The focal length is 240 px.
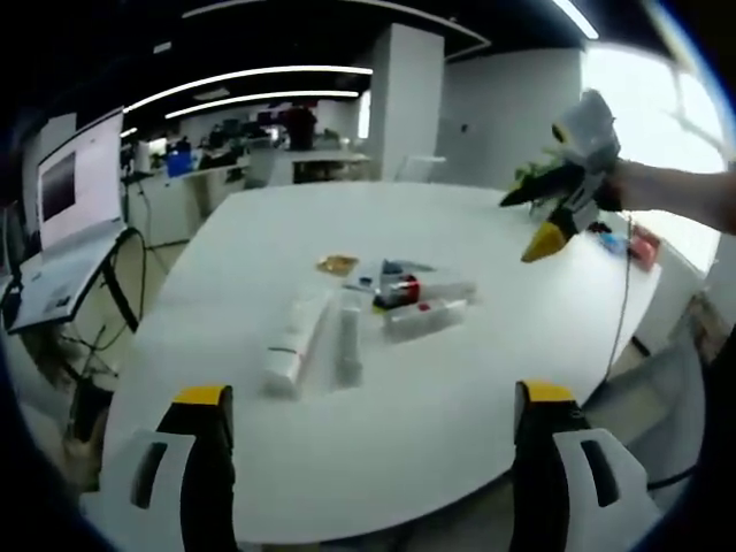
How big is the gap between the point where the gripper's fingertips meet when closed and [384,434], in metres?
0.132

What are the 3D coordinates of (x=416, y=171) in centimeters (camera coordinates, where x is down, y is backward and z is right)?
(-60.1, -132.2, 24.7)

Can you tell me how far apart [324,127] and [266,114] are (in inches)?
51.84

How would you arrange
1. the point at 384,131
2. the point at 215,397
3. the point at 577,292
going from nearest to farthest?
the point at 215,397 < the point at 577,292 < the point at 384,131

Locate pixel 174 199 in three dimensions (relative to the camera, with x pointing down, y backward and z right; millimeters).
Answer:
(-761, -1757, -1998)

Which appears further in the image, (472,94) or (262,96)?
(262,96)

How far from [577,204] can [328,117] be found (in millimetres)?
5548

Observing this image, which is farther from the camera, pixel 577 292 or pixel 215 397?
pixel 577 292

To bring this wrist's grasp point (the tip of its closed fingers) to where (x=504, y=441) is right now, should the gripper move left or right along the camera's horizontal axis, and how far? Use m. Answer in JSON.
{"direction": "right", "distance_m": 0.139}

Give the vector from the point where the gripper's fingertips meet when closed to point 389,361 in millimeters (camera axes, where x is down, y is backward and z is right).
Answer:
(53, -159, 21)

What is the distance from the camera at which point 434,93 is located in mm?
2406

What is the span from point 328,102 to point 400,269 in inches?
215.52

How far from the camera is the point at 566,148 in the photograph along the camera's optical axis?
0.576ft

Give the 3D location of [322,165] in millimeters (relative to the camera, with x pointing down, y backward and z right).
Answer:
(-1587, -3222, -741)

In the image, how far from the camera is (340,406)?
22.8 cm

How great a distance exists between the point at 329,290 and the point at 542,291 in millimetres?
428

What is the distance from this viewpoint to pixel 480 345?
30.9 cm

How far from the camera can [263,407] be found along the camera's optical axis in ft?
0.697

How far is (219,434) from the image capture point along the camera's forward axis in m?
0.064

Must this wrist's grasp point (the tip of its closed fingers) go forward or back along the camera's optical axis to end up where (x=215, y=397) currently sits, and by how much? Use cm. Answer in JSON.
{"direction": "back", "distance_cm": 4.6}

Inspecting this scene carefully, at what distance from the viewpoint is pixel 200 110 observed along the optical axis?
3.357 m

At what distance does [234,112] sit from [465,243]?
5643 mm

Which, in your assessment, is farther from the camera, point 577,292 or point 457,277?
point 577,292

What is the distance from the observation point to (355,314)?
307 mm

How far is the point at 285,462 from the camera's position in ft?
0.544

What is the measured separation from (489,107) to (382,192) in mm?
2811

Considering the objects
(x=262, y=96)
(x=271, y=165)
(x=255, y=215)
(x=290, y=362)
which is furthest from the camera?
(x=262, y=96)
